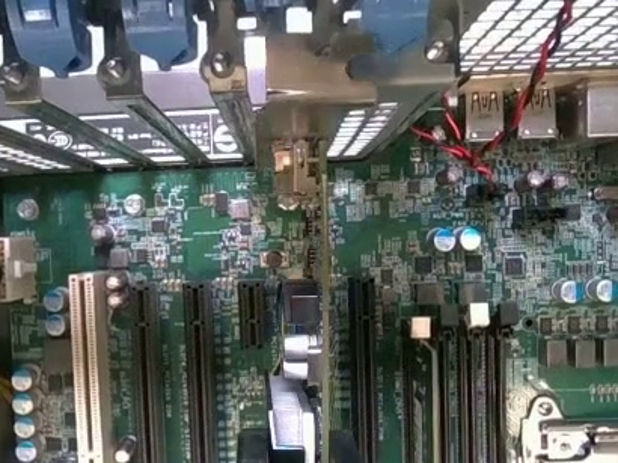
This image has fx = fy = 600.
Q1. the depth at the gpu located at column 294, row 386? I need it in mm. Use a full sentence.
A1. The gpu located at column 294, row 386 appears at a camera distance of 171 mm.

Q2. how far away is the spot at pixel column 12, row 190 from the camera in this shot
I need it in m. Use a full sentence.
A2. The camera is separated from the spot at pixel column 12, row 190 by 0.22 m.

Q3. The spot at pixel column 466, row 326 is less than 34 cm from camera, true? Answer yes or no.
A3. yes

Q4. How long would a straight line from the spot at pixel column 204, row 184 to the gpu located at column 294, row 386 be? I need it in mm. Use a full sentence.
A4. As the crow flies, the spot at pixel column 204, row 184 to the gpu located at column 294, row 386 is 88 mm.

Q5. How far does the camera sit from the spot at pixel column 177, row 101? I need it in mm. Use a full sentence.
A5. The z-distance from the camera to the spot at pixel column 177, row 101 is 127 mm.

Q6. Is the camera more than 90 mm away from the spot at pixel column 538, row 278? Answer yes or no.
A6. yes

